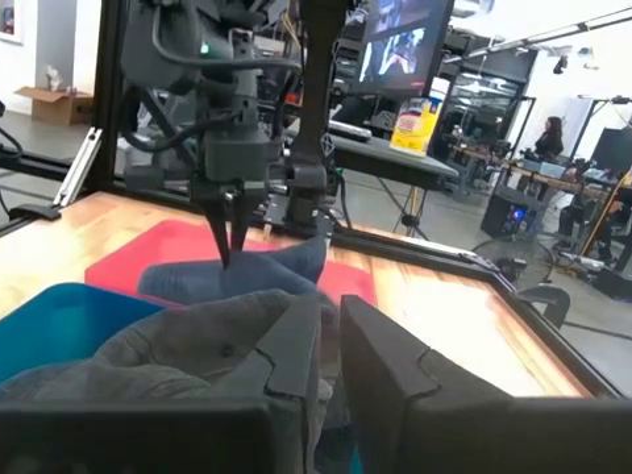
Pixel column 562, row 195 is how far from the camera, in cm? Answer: About 400.6 cm from the camera.
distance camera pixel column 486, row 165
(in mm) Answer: Roughly 4686 mm.
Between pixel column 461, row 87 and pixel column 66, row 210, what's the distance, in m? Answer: Close to 5.004 m.
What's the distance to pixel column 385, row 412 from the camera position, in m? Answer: Depth: 0.074 m.
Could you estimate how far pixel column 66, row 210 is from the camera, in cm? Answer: About 61.9 cm from the camera.
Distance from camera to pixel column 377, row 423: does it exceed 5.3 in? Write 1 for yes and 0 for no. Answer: 0
